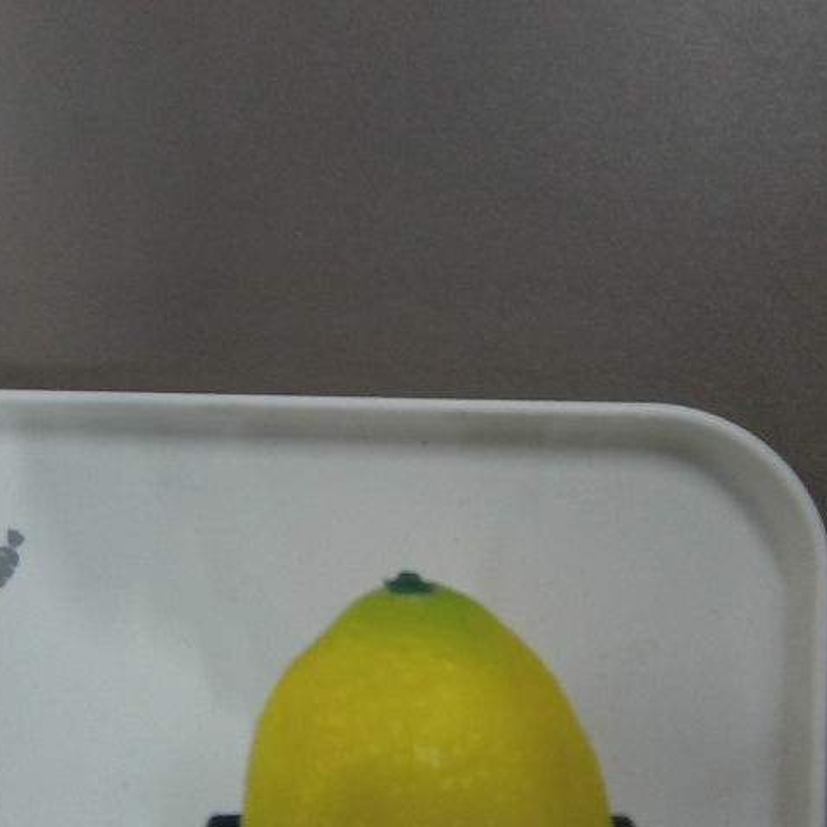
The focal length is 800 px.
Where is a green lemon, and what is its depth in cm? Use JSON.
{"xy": [417, 715], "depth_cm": 13.1}
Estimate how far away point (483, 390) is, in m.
0.191
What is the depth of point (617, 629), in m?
0.181
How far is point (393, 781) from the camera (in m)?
0.125
